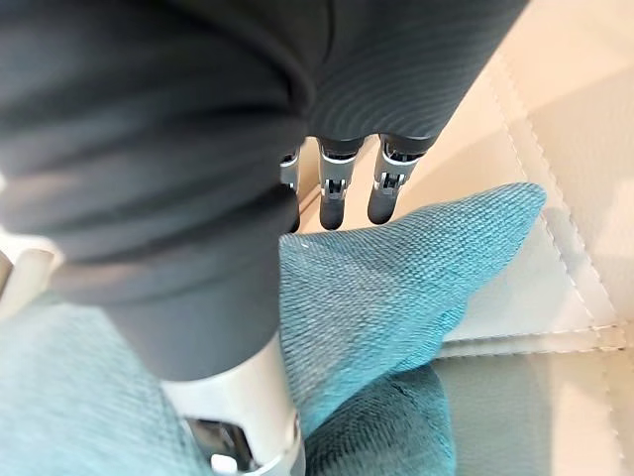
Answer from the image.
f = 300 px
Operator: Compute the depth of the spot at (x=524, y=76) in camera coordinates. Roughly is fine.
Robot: 14 centimetres
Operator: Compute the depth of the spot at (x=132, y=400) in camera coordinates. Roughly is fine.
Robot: 10 centimetres
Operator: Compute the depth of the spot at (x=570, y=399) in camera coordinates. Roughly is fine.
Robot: 10 centimetres
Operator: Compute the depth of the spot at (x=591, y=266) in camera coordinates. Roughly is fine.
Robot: 10 centimetres
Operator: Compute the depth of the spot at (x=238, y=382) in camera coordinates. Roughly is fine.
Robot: 7 centimetres
